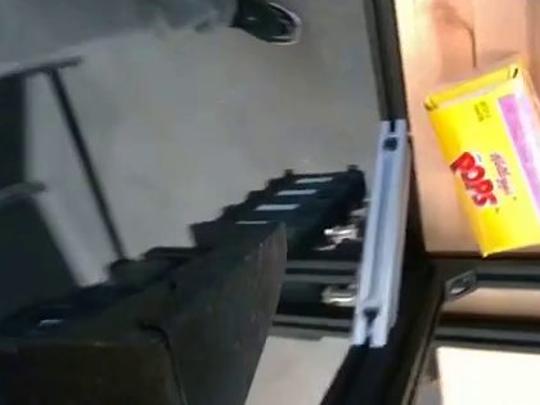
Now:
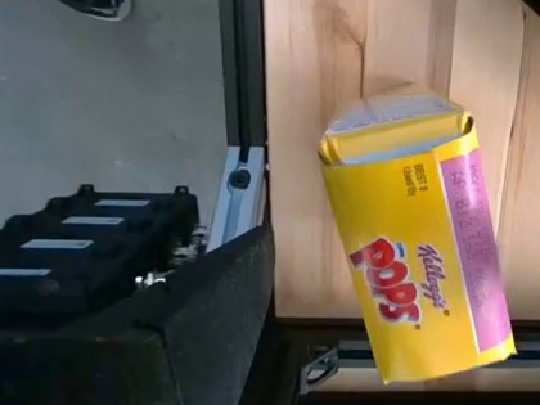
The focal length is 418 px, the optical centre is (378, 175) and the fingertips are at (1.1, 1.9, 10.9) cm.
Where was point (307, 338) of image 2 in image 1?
[449, 265]
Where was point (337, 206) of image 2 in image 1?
[439, 135]
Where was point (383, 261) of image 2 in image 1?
[469, 166]
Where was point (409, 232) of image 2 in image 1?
[483, 145]
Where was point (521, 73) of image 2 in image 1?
out of view
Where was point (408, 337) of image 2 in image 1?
[492, 216]
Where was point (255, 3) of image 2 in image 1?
[390, 13]
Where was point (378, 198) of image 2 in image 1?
[461, 126]
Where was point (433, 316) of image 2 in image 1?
[507, 201]
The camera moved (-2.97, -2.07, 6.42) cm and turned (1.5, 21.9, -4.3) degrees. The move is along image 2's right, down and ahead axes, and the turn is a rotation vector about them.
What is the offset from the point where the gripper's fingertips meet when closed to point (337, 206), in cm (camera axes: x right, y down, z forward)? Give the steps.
In image 1: (439, 135)
Lens distortion: small
Corrected for the turn = (439, 135) rotated by (-1.5, -21.9, 4.3) degrees = (280, 144)
Disparity in y = 144 - 206 = -62 px
Pixels from centre = 144 - 175 = -31 px
Depth = (focal length * move down - pixels from centre * move ahead) / disparity = (418 * (-2.07) - (-31) * 6.42) / (-62) = (-865.26 - (-199.02)) / (-62) = -666.24 / (-62) = 10.7 cm
Right of the camera = (x - centre x) * depth / focal length = (337 - 378) * 10.7 / 418 = -1.0 cm
Down from the camera = (y - centre y) * depth / focal length = (206 - 175) * 10.7 / 418 = 0.8 cm
Offset = (right, down, depth) - fingertips = (-1.0, 0.8, 10.7) - (1.1, 1.9, 10.9) = (-2.1, -1.1, -0.2) cm
Between the fingers? maybe
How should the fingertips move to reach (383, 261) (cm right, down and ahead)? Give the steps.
In image 1: (469, 166)
Lens distortion: small
Corrected for the turn = (469, 166) rotated by (-1.5, -21.9, 4.3) degrees = (307, 178)
Disparity in y = 178 - 261 = -83 px
Pixels from centre = 178 - 175 = 3 px
Depth = (focal length * move down - pixels from centre * move ahead) / disparity = (418 * (-2.07) - 3 * 6.42) / (-83) = (-865.26 - 19.26) / (-83) = -884.52 / (-83) = 10.7 cm
Right of the camera = (x - centre x) * depth / focal length = (383 - 378) * 10.7 / 418 = 0.1 cm
Down from the camera = (y - centre y) * depth / focal length = (261 - 175) * 10.7 / 418 = 2.2 cm
Offset = (right, down, depth) - fingertips = (0.1, 2.2, 10.7) - (1.1, 1.9, 10.9) = (-1.0, 0.3, -0.2) cm
Between the fingers? yes
